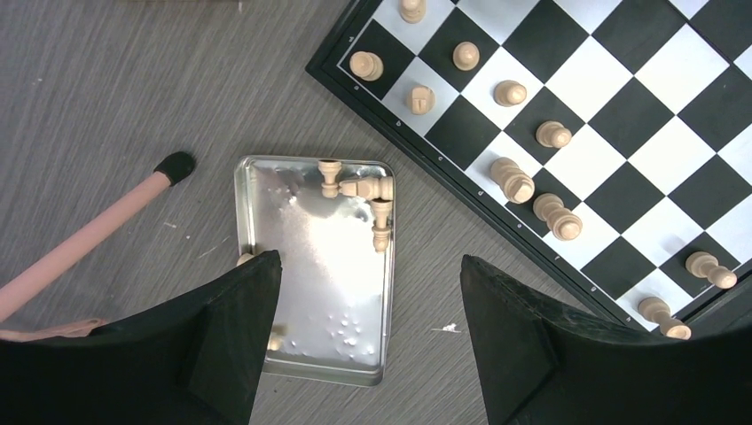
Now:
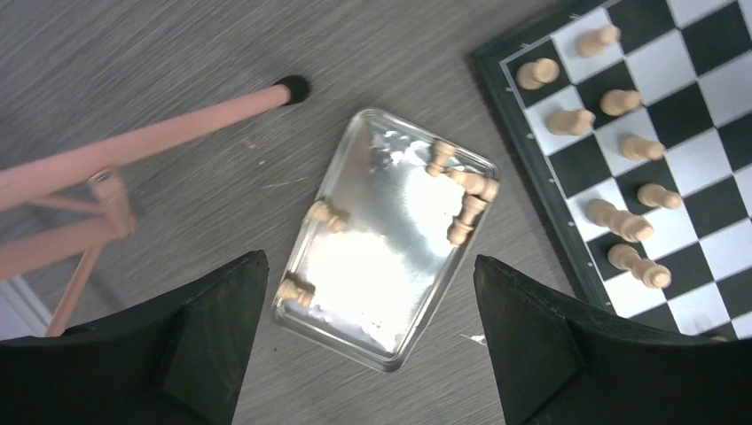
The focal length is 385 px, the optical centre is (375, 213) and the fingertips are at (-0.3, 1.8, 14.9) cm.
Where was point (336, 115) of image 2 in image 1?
[226, 172]
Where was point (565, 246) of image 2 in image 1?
[487, 215]
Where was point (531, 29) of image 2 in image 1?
[353, 20]
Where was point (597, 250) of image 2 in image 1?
[519, 209]
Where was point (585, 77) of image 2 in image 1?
[424, 43]
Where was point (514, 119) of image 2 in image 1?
[379, 113]
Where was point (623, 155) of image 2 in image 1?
[504, 103]
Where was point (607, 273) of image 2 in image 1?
[540, 228]
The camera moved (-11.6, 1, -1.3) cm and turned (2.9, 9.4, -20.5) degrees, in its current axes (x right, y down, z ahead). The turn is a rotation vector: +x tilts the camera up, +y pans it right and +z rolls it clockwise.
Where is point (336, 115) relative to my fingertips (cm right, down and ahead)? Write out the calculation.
Match in image 1: (226, 172)
Lens distortion: small
With the camera's turn undone = (226, 172) rotated by (-2.9, -9.4, 20.5) degrees = (174, 124)
Shift in x = 174 - 336 = -162 px
Pixels from centre = 174 - 375 = -201 px
Depth = (focal length * move right - pixels from centre * move ahead) / shift = (385 * (-11.6) - (-201) * (-1.3)) / (-162) = (-4466 - 261.3) / (-162) = -4727.3 / (-162) = 29.2 cm
Right of the camera = (x - centre x) * depth / focal length = (336 - 375) * 29.2 / 385 = -3.0 cm
Down from the camera = (y - centre y) * depth / focal length = (115 - 213) * 29.2 / 385 = -7.4 cm
Offset = (right, down, depth) - fingertips = (-3.0, -7.4, 29.2) - (-0.3, 1.8, 14.9) = (-2.7, -9.2, 14.3) cm
Would the fingertips close on that exact spot? no
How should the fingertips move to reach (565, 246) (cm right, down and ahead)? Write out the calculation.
Match in image 1: (487, 215)
Lens distortion: small
With the camera's turn undone = (487, 215) rotated by (-2.9, -9.4, 20.5) degrees = (412, 261)
Shift in x = 412 - 565 = -153 px
Pixels from centre = 412 - 375 = 37 px
Depth = (focal length * move right - pixels from centre * move ahead) / shift = (385 * (-11.6) - 37 * (-1.3)) / (-153) = (-4466 - (-48.1)) / (-153) = -4417.9 / (-153) = 28.9 cm
Right of the camera = (x - centre x) * depth / focal length = (565 - 375) * 28.9 / 385 = 14.3 cm
Down from the camera = (y - centre y) * depth / focal length = (246 - 213) * 28.9 / 385 = 2.5 cm
Offset = (right, down, depth) - fingertips = (14.3, 2.5, 28.9) - (-0.3, 1.8, 14.9) = (14.6, 0.7, 14.0) cm
Would the fingertips close on that exact spot? no
